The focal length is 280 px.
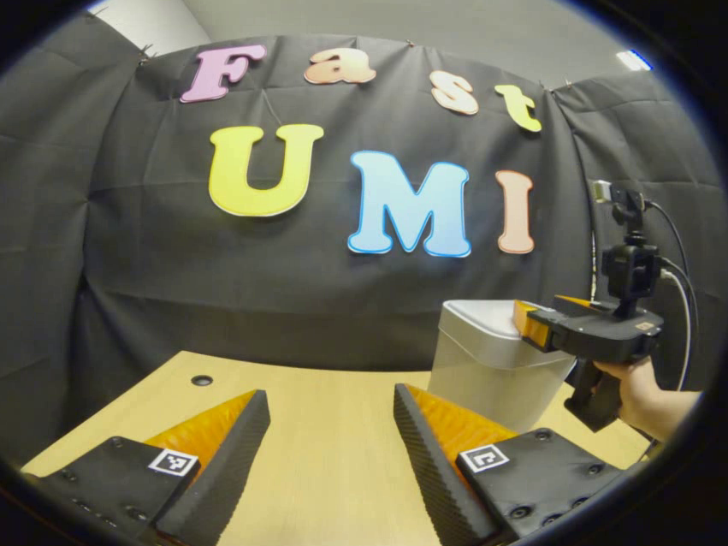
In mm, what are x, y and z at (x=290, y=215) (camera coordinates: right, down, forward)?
(-199, -182, 716)

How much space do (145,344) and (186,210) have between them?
55.2 cm

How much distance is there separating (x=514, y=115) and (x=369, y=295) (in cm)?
96.4

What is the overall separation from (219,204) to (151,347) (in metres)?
0.61

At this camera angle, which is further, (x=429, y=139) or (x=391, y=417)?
(x=429, y=139)

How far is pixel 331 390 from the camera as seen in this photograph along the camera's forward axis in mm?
661

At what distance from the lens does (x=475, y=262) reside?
2.610 feet

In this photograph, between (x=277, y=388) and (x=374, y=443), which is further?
(x=277, y=388)

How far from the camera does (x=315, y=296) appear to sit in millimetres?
744

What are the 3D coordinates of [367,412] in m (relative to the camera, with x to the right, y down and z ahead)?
(0.020, 0.372, 0.572)

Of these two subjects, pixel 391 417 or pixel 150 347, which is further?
pixel 150 347

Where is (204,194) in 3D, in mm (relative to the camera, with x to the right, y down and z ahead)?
(-464, -268, 677)

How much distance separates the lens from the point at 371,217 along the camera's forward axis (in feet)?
2.45

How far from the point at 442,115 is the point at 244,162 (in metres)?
0.66

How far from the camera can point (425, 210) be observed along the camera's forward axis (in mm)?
760

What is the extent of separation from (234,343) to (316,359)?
0.25 meters

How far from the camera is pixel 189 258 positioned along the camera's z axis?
690 millimetres

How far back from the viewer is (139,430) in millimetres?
322

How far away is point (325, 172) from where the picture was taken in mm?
720

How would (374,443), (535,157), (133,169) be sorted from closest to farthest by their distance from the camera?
(374,443), (133,169), (535,157)

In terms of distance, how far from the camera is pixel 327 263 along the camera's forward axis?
73.8cm

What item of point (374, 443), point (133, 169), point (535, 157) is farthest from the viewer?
point (535, 157)

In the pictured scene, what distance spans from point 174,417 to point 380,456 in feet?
1.47
